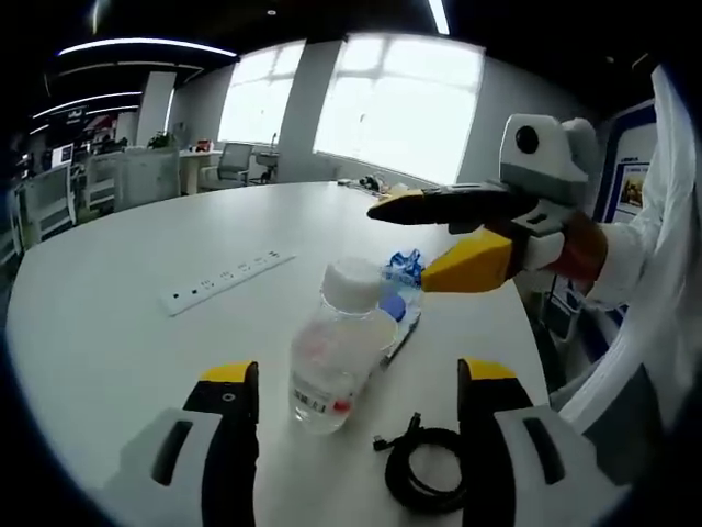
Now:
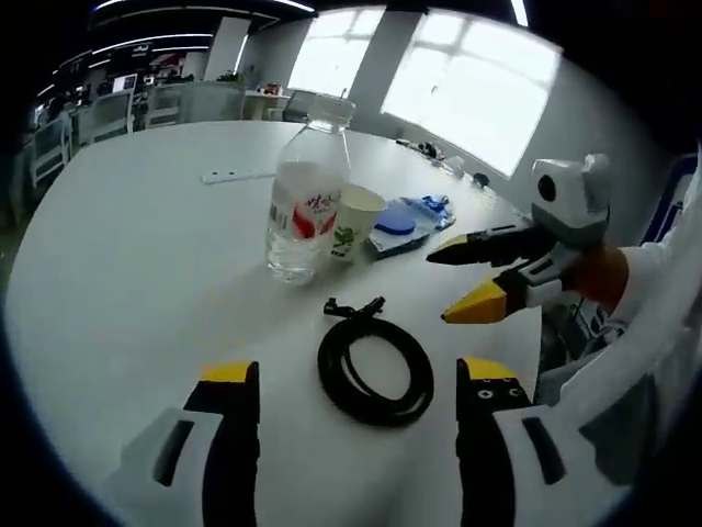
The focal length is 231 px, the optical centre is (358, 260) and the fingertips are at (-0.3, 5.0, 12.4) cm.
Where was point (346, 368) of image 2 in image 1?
[413, 483]
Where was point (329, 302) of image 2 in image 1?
[377, 441]
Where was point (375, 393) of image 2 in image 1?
[438, 491]
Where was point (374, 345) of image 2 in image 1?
[426, 451]
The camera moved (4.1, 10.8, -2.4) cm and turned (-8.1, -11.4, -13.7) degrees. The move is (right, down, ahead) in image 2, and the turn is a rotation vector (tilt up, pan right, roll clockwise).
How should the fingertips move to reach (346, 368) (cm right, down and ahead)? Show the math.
Match in image 1: (413, 483)
Lens distortion: too large to triangulate
Depth by eye ≈ 17.0 cm
Right of the camera ≈ -0.9 cm
Down from the camera ≈ 8.6 cm
From the fingertips = (right, down, depth) − fingertips = (-0.9, 8.6, 17.0) − (-0.3, 5.0, 12.4) = (-0.6, 3.6, 4.6) cm
Between the fingers? no
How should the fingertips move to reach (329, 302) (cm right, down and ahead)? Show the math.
Match in image 1: (377, 441)
Lens distortion: too large to triangulate
Depth by eye ≈ 21.0 cm
Right of the camera = (x − centre x) × depth ÷ focal length = (329 − 358) × 21.0 ÷ 231 = -2.6 cm
Down from the camera = (y − centre y) × depth ÷ focal length = (302 − 260) × 21.0 ÷ 231 = 3.8 cm
From the fingertips = (right, down, depth) − fingertips = (-2.6, 3.8, 21.0) − (-0.3, 5.0, 12.4) = (-2.3, -1.2, 8.6) cm
Between the fingers? no
